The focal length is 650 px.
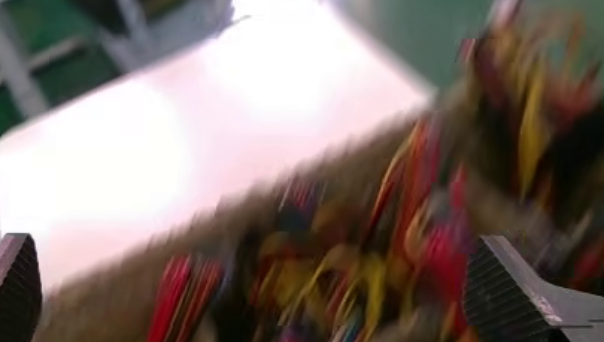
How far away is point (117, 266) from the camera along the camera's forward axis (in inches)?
13.76

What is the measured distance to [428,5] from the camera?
2105 millimetres

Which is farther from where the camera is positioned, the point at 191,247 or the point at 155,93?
the point at 155,93

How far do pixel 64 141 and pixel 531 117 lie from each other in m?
0.727

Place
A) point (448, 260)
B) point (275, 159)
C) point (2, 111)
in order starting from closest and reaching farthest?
1. point (448, 260)
2. point (275, 159)
3. point (2, 111)

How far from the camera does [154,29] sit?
1590 millimetres

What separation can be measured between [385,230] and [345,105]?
0.502 metres

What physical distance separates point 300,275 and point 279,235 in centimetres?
2.5

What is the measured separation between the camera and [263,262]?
1.170 ft

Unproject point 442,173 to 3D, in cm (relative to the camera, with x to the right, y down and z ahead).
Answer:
(7.4, 0.2, 36.6)

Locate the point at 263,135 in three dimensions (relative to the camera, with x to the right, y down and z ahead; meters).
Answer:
(-0.052, -0.044, 0.827)

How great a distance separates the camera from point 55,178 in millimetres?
872

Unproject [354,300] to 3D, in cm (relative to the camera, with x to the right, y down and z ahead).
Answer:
(2.5, 6.6, 33.1)

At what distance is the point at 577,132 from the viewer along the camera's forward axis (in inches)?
13.95

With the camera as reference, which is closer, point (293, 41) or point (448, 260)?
point (448, 260)

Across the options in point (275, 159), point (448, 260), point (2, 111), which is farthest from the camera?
point (2, 111)

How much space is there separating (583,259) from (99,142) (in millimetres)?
715

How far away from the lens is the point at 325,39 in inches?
37.69

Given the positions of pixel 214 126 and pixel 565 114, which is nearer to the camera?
pixel 565 114

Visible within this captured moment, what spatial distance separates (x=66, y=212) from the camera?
0.814 metres

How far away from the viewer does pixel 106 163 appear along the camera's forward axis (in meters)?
0.860

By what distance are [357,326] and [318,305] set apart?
0.022m
